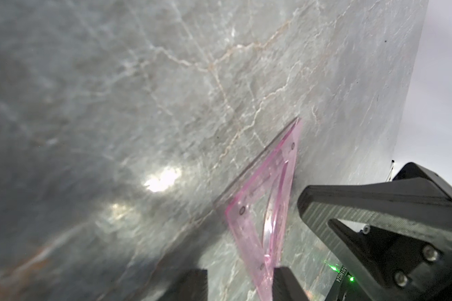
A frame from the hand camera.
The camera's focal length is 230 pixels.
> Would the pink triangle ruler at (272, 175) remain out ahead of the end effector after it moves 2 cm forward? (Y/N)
Y.
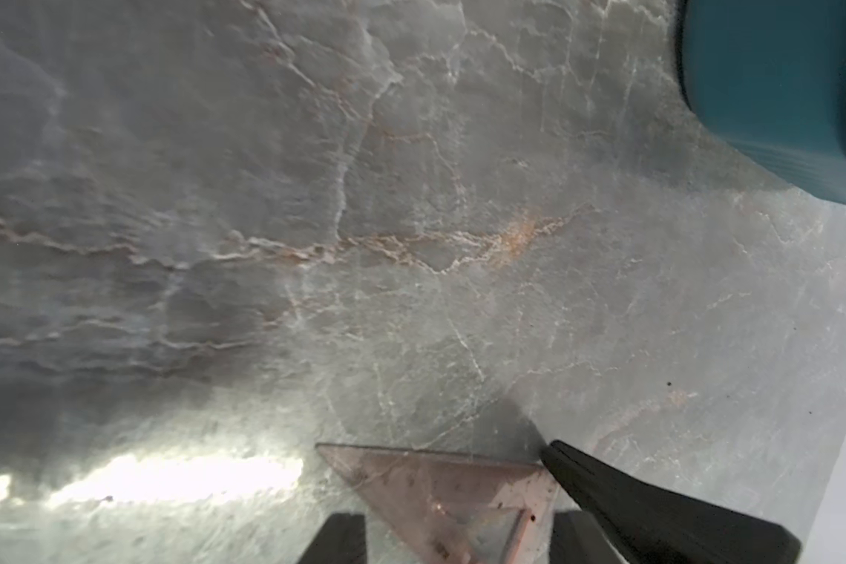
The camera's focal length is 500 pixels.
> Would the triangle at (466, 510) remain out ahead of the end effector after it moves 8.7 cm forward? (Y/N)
N.
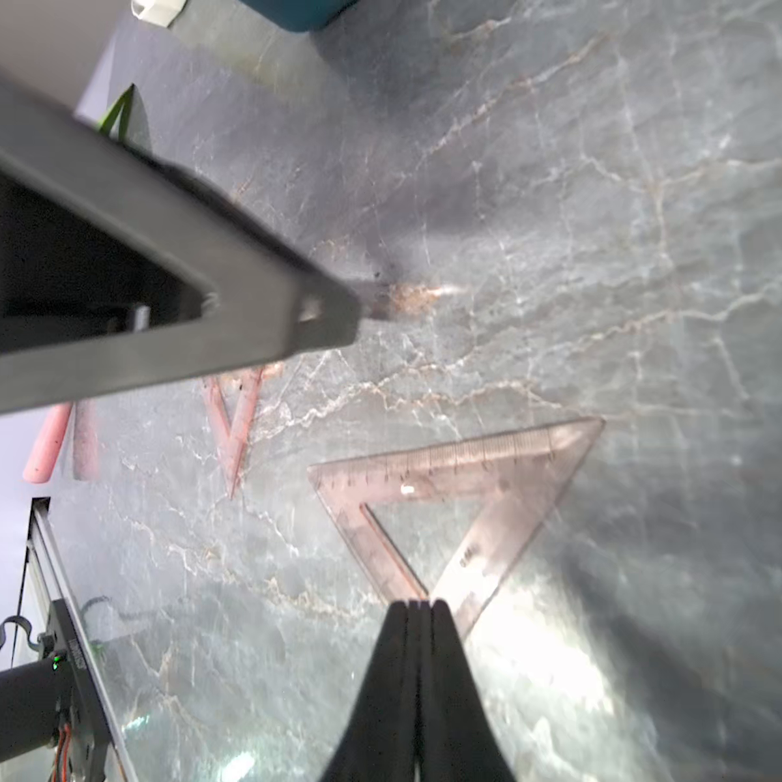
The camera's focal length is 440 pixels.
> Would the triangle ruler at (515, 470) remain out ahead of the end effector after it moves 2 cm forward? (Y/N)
Y.
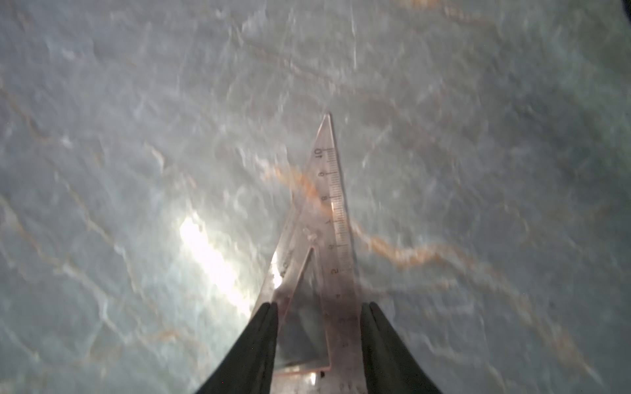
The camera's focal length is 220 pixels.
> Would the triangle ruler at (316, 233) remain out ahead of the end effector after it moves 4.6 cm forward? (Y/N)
N.
